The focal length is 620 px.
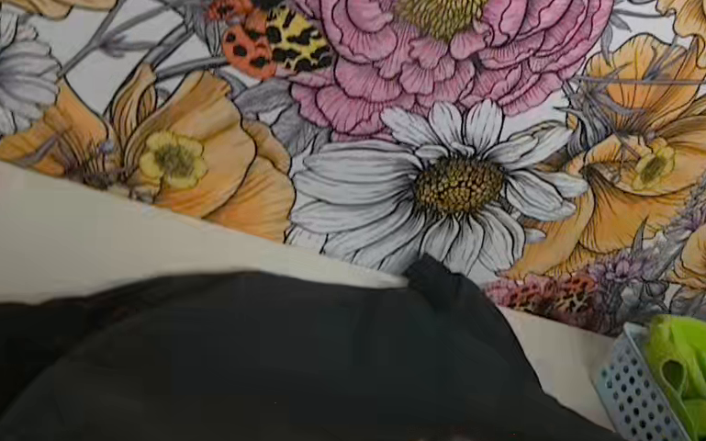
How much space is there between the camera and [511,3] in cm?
53.9

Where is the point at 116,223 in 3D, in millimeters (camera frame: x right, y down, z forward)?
(-197, -2, 569)

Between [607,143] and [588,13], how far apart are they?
0.556 ft

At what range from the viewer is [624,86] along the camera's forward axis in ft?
2.047

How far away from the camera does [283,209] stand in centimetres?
65.7

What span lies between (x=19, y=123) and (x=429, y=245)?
1.371ft

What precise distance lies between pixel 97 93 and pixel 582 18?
1.440ft

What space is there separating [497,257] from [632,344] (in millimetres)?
194

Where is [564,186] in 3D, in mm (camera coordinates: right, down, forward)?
(252, -38, 708)

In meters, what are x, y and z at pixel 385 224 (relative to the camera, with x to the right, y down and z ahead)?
(0.039, 0.001, 0.695)

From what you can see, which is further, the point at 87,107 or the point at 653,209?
the point at 653,209

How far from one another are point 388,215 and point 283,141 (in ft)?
0.496

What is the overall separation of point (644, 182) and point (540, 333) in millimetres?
230

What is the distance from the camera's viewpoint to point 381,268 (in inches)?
29.38

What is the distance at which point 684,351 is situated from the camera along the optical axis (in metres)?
0.772

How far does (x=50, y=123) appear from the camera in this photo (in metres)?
0.552

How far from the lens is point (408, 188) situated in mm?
666

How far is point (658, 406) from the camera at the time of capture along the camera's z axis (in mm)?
706

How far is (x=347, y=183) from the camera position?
646mm
